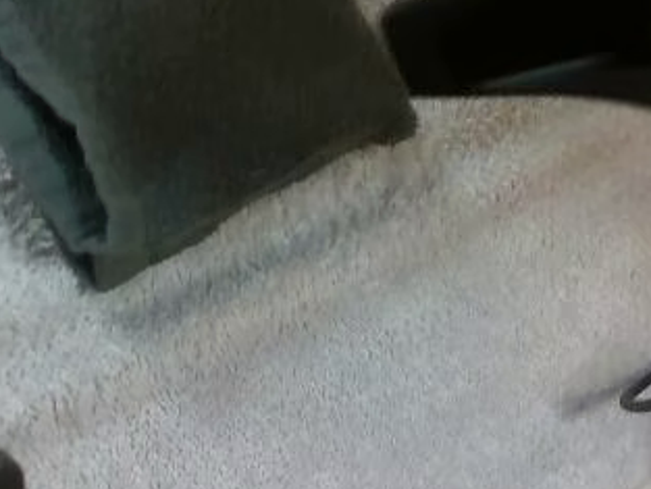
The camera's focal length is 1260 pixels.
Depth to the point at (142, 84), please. 15.5in
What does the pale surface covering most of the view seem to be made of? Soft, fuzzy fabric
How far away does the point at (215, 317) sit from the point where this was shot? 15.8in
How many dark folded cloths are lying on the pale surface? There is one dark folded cloth.
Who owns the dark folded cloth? The photo doesn't show who owns it, so I can't tell.
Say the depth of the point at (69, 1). 15.3in
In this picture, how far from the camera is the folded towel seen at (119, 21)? 15.5in
